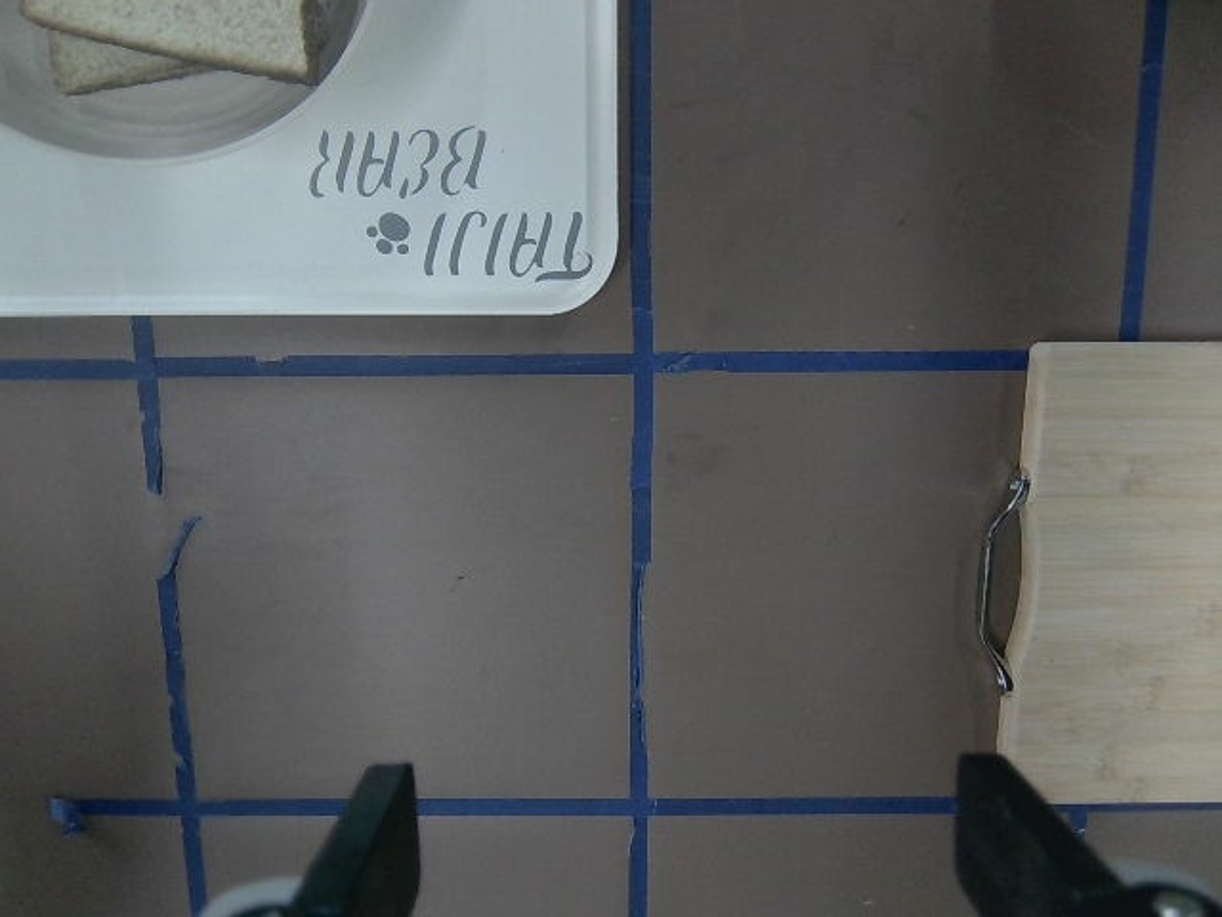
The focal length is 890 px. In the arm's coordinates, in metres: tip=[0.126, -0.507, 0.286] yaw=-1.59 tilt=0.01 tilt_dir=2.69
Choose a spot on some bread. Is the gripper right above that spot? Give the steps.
Bread: at (252, 37)
Spot straight below the gripper: (642, 504)
Error right in the image ≈ -0.162 m
Error up in the image ≈ 0.212 m
Image right, in the arm's axes = (cos(yaw), sin(yaw)) = (cos(-1.59), sin(-1.59)) = (-0.019, -1.000)
Image up, in the arm's axes = (-sin(yaw), cos(yaw)) = (1.000, -0.019)
Move = error right * image right + error up * image up = -0.162 * (-0.019, -1.000) + 0.212 * (1.000, -0.019) = (0.215, 0.158) m
Target = tip + move = (0.126, -0.507) + (0.215, 0.158) = (0.341, -0.349) m
Distance to move = sqrt(0.215^2 + 0.158^2) = 0.267 m
Lined up (within 0.02 m)? 0.267 >= 0.02, so no
